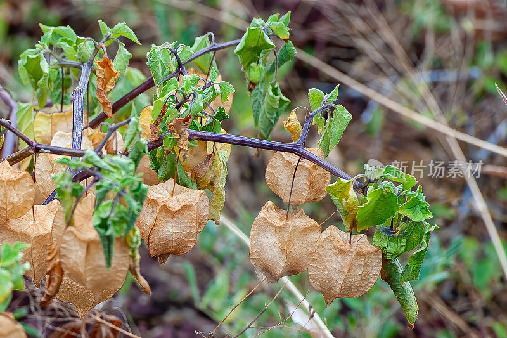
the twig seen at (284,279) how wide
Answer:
3mm
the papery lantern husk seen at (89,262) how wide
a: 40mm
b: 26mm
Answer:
b
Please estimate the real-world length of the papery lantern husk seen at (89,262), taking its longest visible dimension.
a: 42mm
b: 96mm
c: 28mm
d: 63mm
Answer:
a
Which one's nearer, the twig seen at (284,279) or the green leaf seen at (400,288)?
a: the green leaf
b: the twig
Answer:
a
